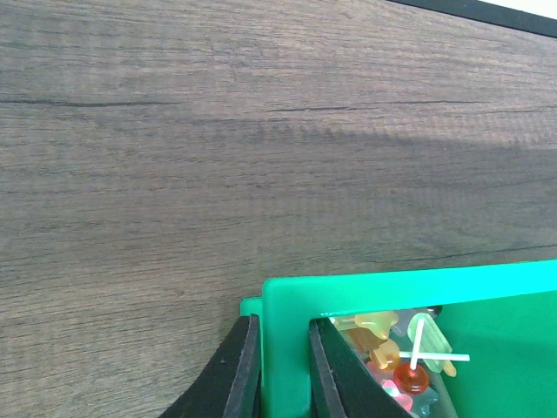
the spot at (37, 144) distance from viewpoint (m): 0.14
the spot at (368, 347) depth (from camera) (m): 0.15
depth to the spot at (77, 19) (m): 0.15
